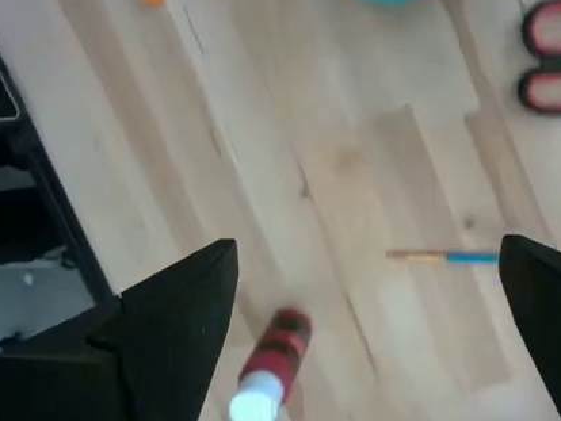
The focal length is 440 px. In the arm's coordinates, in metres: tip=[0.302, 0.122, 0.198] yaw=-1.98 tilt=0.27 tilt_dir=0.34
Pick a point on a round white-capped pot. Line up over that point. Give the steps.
Round white-capped pot: at (268, 378)
Spot straight below the gripper: (408, 164)
Gap right in the image ≈ -0.075 m
Gap up in the image ≈ -0.119 m
Image right, in the arm's axes = (cos(yaw), sin(yaw)) = (cos(-1.98), sin(-1.98)) = (-0.398, -0.917)
Image up, in the arm's axes = (-sin(yaw), cos(yaw)) = (0.917, -0.398)
Move = gap right · image right + gap up · image up = -0.075 · (-0.398, -0.917) + (-0.119) · (0.917, -0.398) = (-0.079, 0.116) m
Target = tip + move = (0.302, 0.122) + (-0.079, 0.116) = (0.223, 0.238) m
Distance to move = √((-0.079)² + 0.116²) = 0.140 m
Lined up already (within 0.02 m)? 0.140 ≥ 0.02, so no
